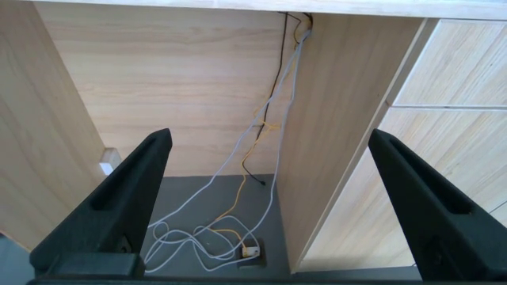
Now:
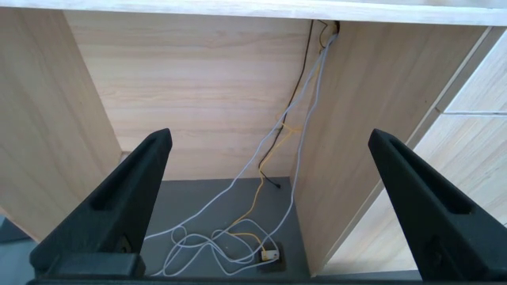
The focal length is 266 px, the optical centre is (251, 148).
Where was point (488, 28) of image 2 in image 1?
[424, 19]
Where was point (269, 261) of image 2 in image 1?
[250, 257]
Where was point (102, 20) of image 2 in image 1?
[76, 15]
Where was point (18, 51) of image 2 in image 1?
out of view
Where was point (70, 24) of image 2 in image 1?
[43, 19]
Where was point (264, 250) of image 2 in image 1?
[244, 246]
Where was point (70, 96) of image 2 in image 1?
[44, 91]
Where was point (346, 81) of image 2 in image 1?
[317, 77]
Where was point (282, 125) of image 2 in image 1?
[263, 122]
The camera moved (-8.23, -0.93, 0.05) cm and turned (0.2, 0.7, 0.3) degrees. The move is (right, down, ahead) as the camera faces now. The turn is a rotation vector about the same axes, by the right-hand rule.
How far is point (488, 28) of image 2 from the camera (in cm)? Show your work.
Same point in image 1: (424, 19)
Lens distortion: small
Corrected for the turn = (424, 19) rotated by (-0.2, -0.7, -0.3) degrees = (418, 20)
Shift in x = 418 − 488 = -70 px
Pixels from centre = 418 − 251 = 167 px
Depth = (focal length × move right − pixels from centre × move ahead) ÷ shift = (266 × (-8.23) − 167 × 0.05) ÷ (-70) = (-2189.18 − 8.35) ÷ (-70) = -2197.53 ÷ (-70) = 31.4 cm
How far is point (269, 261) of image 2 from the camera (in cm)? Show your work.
Same point in image 1: (250, 257)
Lens distortion: small
Corrected for the turn = (250, 257) rotated by (-0.2, -0.7, -0.3) degrees = (247, 258)
Shift in x = 247 − 269 = -22 px
Pixels from centre = 247 − 251 = -4 px
Depth = (focal length × move right − pixels from centre × move ahead) ÷ shift = (266 × (-8.23) − (-4) × 0.05) ÷ (-22) = (-2189.18 − (-0.2)) ÷ (-22) = -2188.98 ÷ (-22) = 99.5 cm
